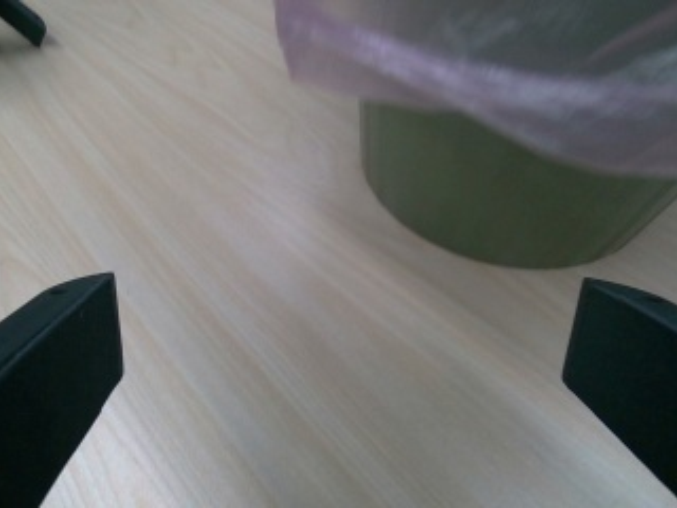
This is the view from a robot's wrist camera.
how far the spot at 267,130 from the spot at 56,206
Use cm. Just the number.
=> 13.6
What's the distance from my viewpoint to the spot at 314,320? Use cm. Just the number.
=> 21.6
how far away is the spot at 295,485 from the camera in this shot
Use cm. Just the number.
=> 17.3
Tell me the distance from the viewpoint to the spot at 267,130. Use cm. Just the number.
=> 29.7
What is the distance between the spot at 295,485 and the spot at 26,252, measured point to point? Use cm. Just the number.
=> 18.4
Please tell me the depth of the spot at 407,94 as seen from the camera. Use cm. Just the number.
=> 18.1
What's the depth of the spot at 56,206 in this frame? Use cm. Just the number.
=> 25.2
